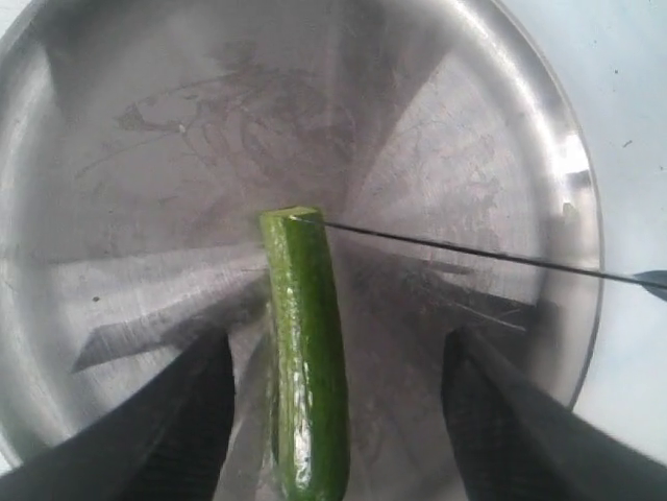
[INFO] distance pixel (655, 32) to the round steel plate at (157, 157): 0.288 m
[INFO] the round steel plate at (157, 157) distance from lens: 0.194 m
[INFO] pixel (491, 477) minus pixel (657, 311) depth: -0.186 m
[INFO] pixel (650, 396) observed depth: 0.265 m
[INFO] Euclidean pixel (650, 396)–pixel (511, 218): 0.121 m
